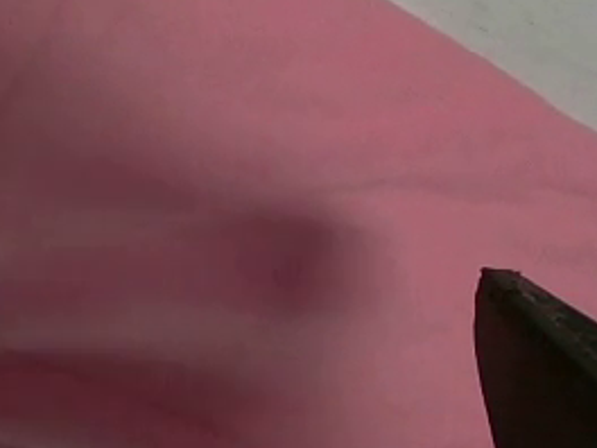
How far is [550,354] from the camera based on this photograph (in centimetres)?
11.2

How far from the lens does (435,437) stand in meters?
0.214

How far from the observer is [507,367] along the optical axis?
0.436ft

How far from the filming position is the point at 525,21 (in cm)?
19.2

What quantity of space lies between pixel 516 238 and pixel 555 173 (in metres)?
0.017

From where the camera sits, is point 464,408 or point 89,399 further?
point 464,408

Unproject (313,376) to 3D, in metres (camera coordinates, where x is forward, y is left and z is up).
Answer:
(0.198, -0.003, -0.033)

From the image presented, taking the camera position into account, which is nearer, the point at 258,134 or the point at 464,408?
the point at 258,134

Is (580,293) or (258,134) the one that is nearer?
(258,134)

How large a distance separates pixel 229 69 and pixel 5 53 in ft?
0.138

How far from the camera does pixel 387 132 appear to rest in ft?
0.616

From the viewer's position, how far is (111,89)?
0.163 m

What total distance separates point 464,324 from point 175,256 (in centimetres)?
7.3

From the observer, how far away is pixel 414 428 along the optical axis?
0.694 feet

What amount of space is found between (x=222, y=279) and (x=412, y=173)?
47 millimetres

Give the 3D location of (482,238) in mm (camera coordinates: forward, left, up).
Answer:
(206, -42, -3)

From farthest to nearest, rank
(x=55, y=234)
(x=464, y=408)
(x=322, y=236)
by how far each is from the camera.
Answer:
(x=464, y=408) > (x=322, y=236) > (x=55, y=234)

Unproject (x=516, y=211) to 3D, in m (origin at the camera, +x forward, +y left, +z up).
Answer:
(0.207, -0.050, 0.003)

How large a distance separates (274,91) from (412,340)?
0.069m

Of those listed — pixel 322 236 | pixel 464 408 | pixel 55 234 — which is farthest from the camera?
pixel 464 408

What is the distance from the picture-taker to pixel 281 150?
180 millimetres

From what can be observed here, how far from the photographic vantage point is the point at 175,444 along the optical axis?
19.2 centimetres

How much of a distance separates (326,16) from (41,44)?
2.18 inches
